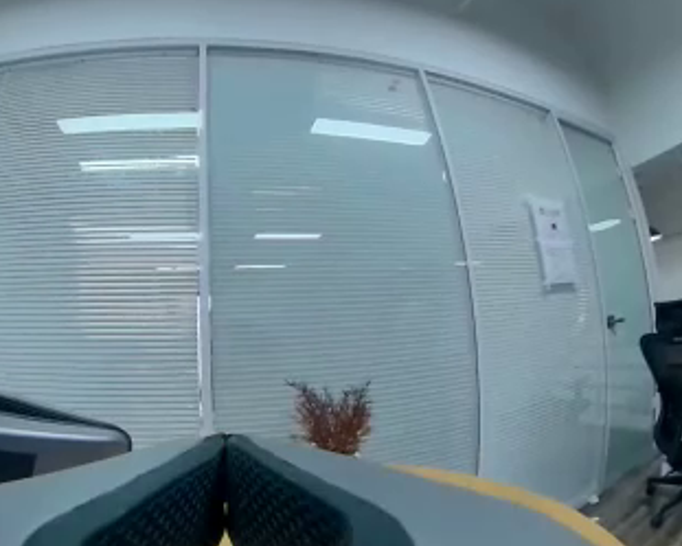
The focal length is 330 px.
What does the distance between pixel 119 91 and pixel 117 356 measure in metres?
1.039

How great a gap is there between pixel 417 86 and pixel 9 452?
188.6 cm

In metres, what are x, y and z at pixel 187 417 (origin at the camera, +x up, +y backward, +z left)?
(-0.463, -0.903, 0.457)

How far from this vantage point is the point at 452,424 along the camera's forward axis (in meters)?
1.276

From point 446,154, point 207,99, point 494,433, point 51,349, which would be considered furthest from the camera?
point 446,154

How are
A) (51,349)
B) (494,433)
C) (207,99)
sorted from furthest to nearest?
(494,433) > (207,99) > (51,349)

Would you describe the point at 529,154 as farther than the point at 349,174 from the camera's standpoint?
Yes

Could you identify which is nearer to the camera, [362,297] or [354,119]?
[362,297]

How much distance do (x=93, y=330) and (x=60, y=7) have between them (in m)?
1.621

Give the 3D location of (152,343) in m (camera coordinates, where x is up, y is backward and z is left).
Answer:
(-0.226, -0.902, 0.577)

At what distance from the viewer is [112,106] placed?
38.94 inches

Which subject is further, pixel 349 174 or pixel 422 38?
pixel 422 38

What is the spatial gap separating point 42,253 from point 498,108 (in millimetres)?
2307

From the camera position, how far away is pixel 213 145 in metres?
1.113

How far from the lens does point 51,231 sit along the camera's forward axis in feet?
2.700

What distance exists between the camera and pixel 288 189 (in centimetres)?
119.0

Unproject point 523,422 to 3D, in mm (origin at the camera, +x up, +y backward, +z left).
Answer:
(-645, -1432, -847)

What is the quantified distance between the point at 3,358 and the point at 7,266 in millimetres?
323

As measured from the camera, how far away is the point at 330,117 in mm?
1336

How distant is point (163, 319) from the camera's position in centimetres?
93.1

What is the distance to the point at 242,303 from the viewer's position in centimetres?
104.2

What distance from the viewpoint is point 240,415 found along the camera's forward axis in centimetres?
97.0

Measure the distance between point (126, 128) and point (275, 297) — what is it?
2.786ft
